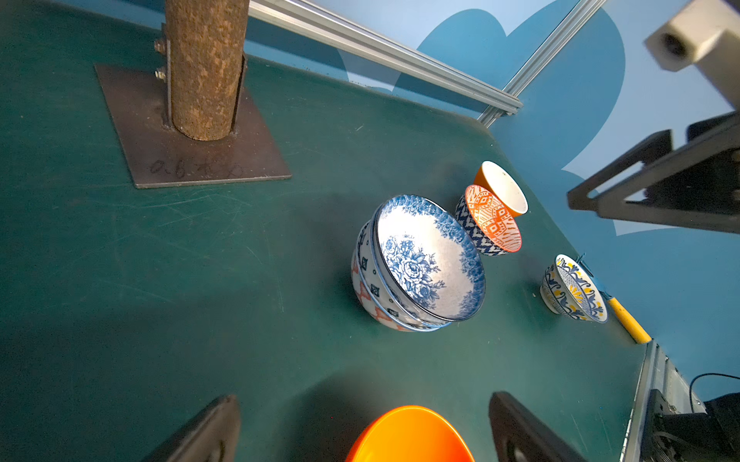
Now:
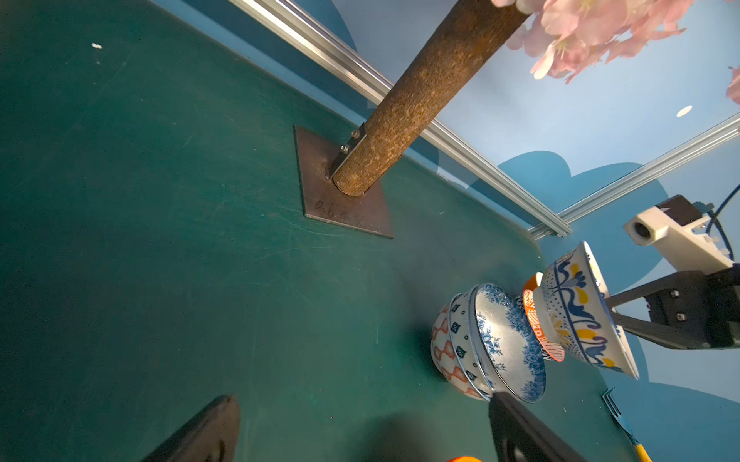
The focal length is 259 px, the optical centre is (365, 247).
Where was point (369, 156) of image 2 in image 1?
[193, 74]
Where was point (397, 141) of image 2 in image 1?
[213, 35]
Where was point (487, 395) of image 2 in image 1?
[415, 326]
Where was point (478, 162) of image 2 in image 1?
[393, 52]
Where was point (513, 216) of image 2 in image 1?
[456, 109]
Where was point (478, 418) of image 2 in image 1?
[432, 341]
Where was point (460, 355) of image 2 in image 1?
[376, 293]
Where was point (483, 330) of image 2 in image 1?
[414, 251]
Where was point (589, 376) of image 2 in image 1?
[557, 250]
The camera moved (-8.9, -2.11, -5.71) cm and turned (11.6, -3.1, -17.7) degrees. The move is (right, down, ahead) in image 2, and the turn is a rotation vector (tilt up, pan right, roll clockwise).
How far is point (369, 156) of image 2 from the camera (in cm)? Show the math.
Same point in image 1: (193, 74)
Lens distortion: small, but non-square pixels can throw off triangulation
Depth ≈ 29.6 cm
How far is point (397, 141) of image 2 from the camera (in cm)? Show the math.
Same point in image 1: (213, 35)
Lens distortion: small, but non-square pixels can throw off triangulation
Depth ≈ 28.0 cm
